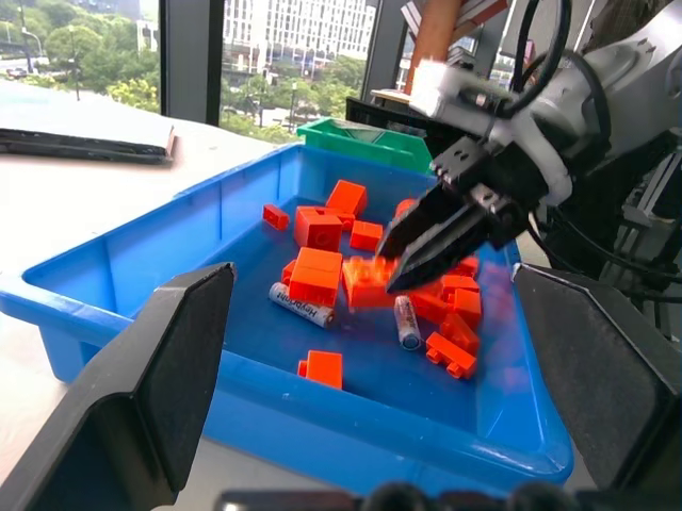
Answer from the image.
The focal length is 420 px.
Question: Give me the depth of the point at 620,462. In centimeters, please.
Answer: Maybe 7 cm.

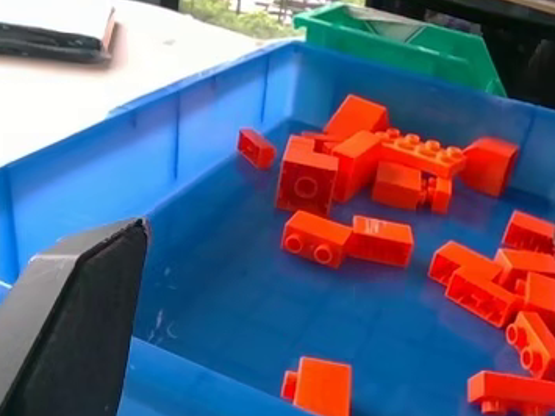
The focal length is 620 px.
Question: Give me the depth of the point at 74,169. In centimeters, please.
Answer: Maybe 25 cm.

